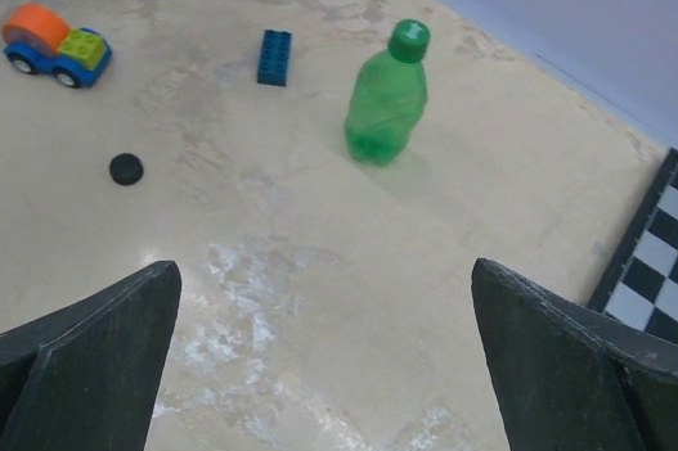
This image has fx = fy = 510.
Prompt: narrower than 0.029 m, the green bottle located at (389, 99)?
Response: no

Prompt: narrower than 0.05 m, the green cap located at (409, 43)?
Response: yes

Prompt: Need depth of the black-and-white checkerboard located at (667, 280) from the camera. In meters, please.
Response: 0.473 m.

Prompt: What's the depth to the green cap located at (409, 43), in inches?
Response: It's 15.2 in away.

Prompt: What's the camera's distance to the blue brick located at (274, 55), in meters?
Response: The blue brick located at (274, 55) sits about 0.546 m away.

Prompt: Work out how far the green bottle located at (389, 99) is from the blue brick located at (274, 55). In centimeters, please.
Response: It comes to 17.5 cm.

